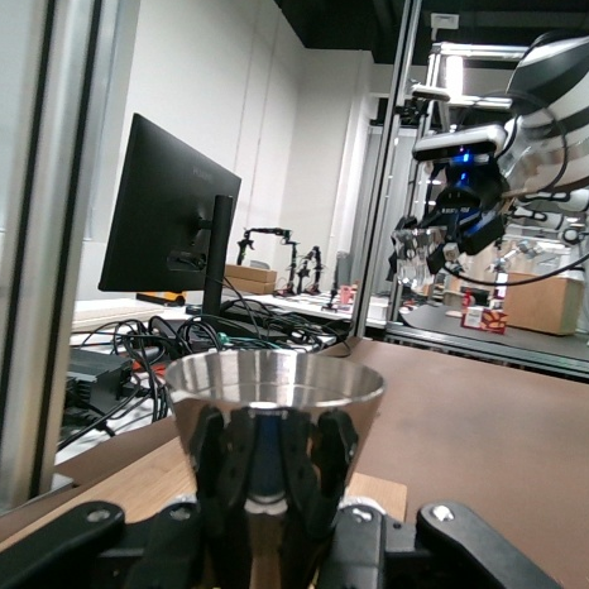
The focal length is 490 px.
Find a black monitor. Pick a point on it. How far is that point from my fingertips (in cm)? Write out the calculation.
Where the fingertips would meet: pixel (276, 476), depth ≈ 16.4 cm
Black monitor: pixel (173, 210), depth ≈ 101.0 cm
Ahead = object depth − fingertip depth = 101.0 − 16.4 = 84.6 cm
Right of the fingertips ≈ -26.4 cm
Down from the fingertips ≈ -22.9 cm
Total distance = √(ahead² + right² + down²) = √(84.6² + (-26.4)² + (-22.9)²) = 91.5 cm
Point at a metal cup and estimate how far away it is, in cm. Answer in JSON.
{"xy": [272, 424], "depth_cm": 9.5}
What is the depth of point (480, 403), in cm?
92.0
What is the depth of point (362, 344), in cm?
138.4
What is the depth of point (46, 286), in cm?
34.2
